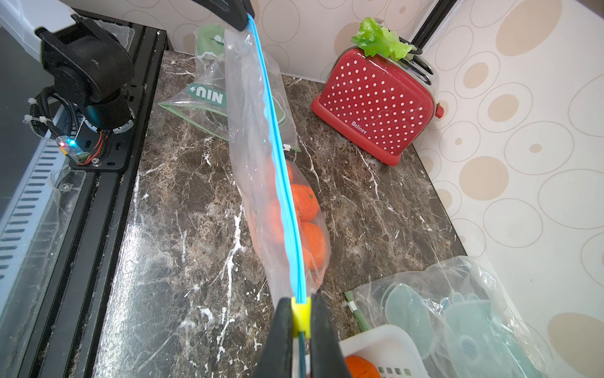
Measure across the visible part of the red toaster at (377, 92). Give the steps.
Physical size ≈ 23.9 cm
Edge pixels: (336, 62), (424, 127)
Size in the image = √((424 - 336)² + (127 - 62)²) = 109 px
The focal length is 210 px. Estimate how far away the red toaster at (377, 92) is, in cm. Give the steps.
Distance from the camera = focal length · physical size / size in the image = 210 · 23.9 / 109 = 46.0 cm
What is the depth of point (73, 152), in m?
0.324
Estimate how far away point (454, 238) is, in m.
0.538
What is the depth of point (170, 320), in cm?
28.5
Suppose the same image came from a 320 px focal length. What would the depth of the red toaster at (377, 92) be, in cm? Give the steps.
Distance from the camera = focal length · physical size / size in the image = 320 · 23.9 / 109 = 70.2 cm
